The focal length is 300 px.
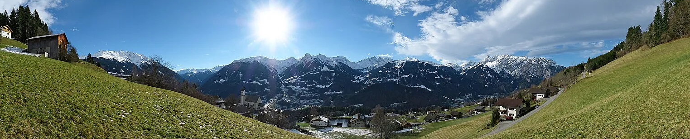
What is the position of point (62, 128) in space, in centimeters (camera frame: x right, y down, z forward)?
(-1509, 311, 1626)

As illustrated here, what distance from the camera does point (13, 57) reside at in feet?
98.9

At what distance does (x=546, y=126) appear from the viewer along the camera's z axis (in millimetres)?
27029

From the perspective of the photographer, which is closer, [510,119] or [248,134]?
[248,134]

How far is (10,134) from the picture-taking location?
14.2 metres

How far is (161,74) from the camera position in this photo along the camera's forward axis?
68.4 m

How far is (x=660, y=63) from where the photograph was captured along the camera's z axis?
158 ft

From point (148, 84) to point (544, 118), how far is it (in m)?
67.6

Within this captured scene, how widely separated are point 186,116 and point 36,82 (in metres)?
10.8

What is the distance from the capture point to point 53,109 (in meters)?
18.5

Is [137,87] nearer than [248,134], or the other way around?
[248,134]

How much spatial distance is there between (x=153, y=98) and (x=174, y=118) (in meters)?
8.06

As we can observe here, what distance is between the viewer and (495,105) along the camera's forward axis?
246ft

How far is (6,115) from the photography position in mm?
15990

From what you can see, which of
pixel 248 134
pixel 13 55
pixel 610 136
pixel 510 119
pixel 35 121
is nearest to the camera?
pixel 35 121

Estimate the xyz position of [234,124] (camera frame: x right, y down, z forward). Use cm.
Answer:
(-1004, 498, 2738)

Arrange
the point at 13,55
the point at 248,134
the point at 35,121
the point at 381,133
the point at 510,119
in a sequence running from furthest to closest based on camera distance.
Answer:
1. the point at 381,133
2. the point at 510,119
3. the point at 13,55
4. the point at 248,134
5. the point at 35,121

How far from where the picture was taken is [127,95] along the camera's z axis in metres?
28.1

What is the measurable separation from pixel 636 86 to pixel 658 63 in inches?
969

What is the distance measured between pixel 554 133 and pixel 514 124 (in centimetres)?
2218

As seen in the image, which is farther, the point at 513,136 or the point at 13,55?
the point at 13,55

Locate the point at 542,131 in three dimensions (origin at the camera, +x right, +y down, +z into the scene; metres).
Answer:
(17.03, 5.26, 25.16)

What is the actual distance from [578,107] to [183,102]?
46.1 meters
